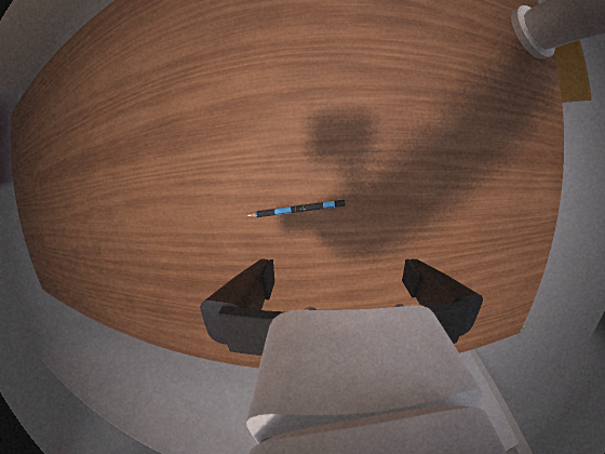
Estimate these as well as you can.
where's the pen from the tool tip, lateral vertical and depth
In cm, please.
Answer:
Left by 3.6 cm / up by 1.1 cm / forward by 11.9 cm.
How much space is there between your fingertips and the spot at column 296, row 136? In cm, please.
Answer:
15.9 cm.
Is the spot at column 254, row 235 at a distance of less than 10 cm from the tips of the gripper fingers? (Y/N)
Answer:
N.
